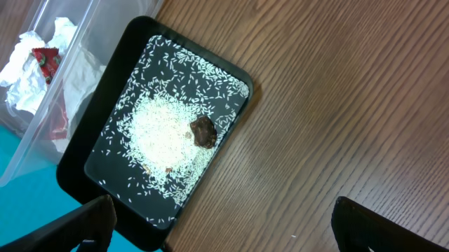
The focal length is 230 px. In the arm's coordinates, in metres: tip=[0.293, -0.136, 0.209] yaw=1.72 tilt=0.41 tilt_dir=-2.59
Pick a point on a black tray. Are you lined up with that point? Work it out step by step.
Black tray: pixel (92, 165)
Where the gripper would land: (250, 143)
Offset right in the picture ≈ -0.246 m
Offset up in the picture ≈ -0.042 m
Picture right, in the arm's axes = (cos(yaw), sin(yaw)) = (cos(1.72), sin(1.72)) = (-0.149, 0.989)
Picture up, in the arm's axes = (-sin(yaw), cos(yaw)) = (-0.989, -0.149)
Move = offset right × picture right + offset up × picture up = -0.246 × (-0.149, 0.989) + (-0.042) × (-0.989, -0.149) = (0.078, -0.237) m
Target = tip + move = (0.293, -0.136) + (0.078, -0.237) = (0.371, -0.373) m
Length of the move = √(0.078² + (-0.237)²) = 0.250 m
Lined up (within 0.02 m)? 0.250 ≥ 0.02, so no
